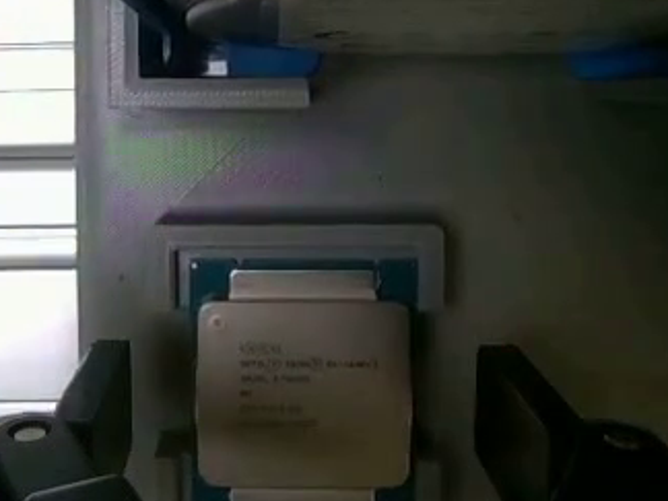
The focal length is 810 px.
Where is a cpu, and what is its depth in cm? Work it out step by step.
Location: (302, 394)
Opposite edges: (195, 376), (412, 379)
Size in pixels = sqrt((412 - 195)^2 + (379 - 376)^2) = 217 px
Actual size ≈ 4.2 cm
Depth = focal length * actual size / size in pixels = 810 * 4.2 / 217 = 15.7 cm
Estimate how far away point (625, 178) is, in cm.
16.7
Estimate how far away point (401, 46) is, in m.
0.148
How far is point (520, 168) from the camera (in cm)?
16.8
